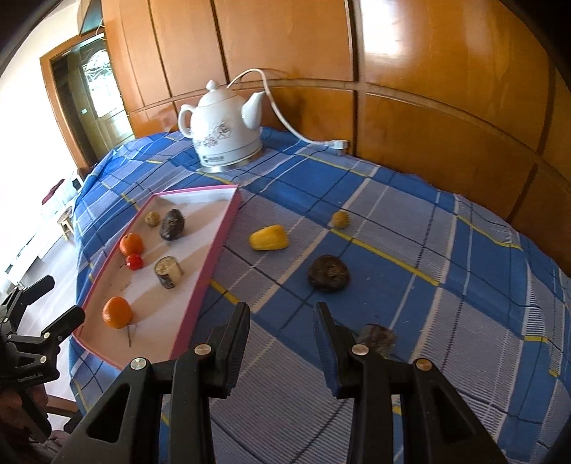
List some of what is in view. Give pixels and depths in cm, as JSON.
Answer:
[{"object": "yellow fruit", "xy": [268, 237], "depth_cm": 26.2}]

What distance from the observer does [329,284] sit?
0.223 metres

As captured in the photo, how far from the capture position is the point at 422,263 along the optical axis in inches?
9.48

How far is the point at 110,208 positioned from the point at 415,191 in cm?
66.1

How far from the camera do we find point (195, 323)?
21.7 centimetres

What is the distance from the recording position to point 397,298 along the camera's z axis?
219mm

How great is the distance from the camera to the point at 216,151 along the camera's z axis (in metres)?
0.399

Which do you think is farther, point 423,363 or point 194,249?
point 194,249

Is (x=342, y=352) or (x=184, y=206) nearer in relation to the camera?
(x=342, y=352)

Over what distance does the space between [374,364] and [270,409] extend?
0.146m

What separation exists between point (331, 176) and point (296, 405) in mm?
353

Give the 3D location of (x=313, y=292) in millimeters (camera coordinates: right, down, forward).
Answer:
(36, 47, 237)

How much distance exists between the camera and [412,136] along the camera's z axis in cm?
32.5

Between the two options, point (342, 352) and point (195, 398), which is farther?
point (342, 352)

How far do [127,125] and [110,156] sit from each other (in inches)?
146.45

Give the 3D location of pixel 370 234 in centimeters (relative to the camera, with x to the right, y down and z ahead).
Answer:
(12.2, -2.1, 28.2)

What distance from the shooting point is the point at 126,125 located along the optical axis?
292.7 cm

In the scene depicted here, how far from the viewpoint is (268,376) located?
0.181m
